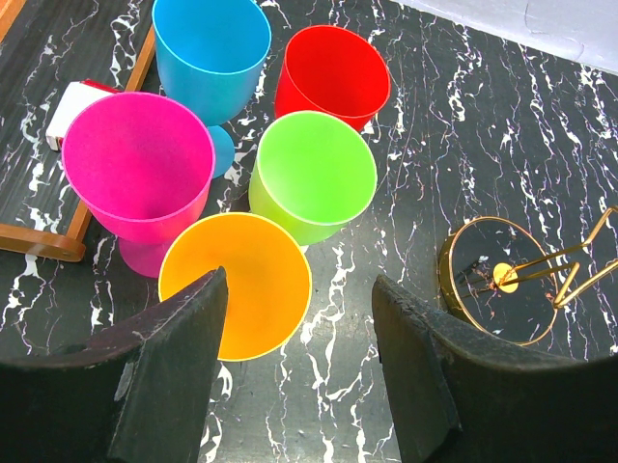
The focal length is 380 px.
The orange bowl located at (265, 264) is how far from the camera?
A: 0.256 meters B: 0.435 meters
A

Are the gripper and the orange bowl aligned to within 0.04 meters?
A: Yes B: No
B

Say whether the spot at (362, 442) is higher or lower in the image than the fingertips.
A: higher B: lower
B

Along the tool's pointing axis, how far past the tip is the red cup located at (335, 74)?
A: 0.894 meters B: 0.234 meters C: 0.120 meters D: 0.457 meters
B

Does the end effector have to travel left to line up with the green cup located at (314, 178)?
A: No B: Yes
A

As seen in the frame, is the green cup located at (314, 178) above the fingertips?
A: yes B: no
A

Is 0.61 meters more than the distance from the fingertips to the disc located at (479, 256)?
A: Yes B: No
A

